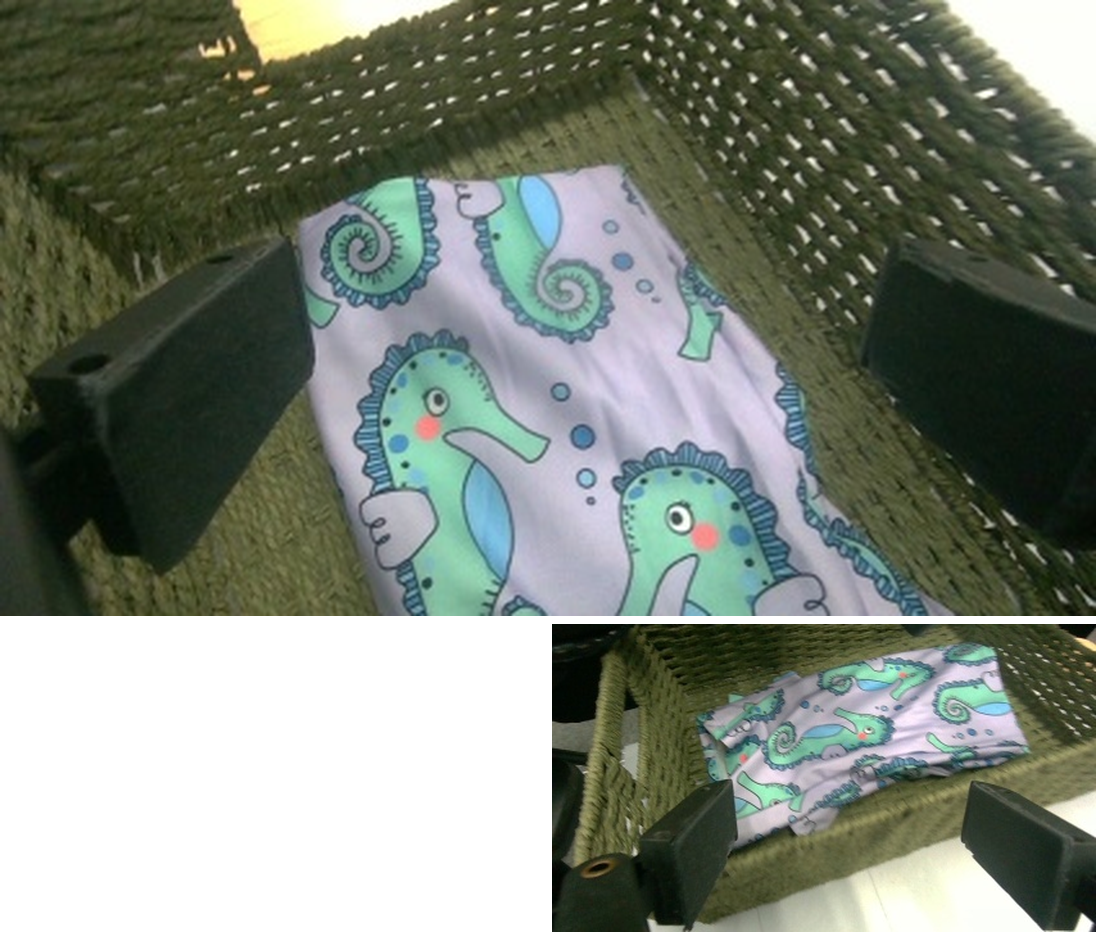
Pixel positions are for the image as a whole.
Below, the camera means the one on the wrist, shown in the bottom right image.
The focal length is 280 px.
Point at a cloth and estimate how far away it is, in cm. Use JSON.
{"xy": [853, 739], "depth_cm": 25.2}
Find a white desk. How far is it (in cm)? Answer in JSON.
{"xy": [910, 899], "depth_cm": 21.2}
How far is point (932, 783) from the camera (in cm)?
25.5
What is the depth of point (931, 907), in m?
0.21
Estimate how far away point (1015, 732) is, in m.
0.26
